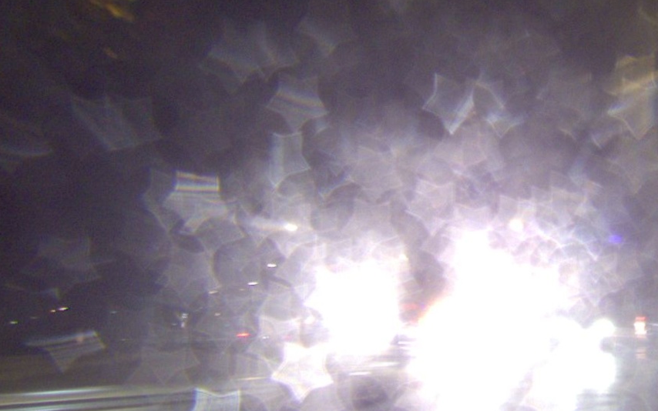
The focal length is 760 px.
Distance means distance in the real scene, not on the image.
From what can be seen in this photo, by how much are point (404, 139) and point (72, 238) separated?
57267 mm

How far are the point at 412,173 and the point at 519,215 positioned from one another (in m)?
61.0

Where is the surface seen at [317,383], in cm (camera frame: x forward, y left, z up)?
(1022, 14, -227)

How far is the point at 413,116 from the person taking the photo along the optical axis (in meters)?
16.9

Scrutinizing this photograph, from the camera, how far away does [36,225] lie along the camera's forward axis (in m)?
67.7

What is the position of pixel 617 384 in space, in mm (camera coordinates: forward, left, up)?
(10812, -4317, -2576)

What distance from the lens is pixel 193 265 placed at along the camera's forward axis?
79.7 m

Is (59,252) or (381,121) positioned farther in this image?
(59,252)

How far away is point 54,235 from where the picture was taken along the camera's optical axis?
2809 inches

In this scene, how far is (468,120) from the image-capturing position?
16.6 m

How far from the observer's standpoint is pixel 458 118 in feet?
54.9

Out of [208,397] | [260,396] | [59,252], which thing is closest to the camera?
[208,397]

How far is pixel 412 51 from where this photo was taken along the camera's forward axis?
2156 millimetres

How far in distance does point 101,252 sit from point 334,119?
5870 cm

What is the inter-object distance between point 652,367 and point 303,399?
8107mm

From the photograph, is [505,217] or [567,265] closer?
[567,265]

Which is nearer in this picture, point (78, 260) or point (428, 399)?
point (428, 399)

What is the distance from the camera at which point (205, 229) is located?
78.7 metres

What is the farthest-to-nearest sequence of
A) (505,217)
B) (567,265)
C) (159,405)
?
(505,217), (567,265), (159,405)

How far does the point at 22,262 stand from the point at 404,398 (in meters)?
65.2

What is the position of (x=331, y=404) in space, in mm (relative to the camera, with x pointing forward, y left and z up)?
(8554, -42, -2137)

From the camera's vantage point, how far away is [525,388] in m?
10.6

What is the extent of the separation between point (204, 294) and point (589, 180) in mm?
41750
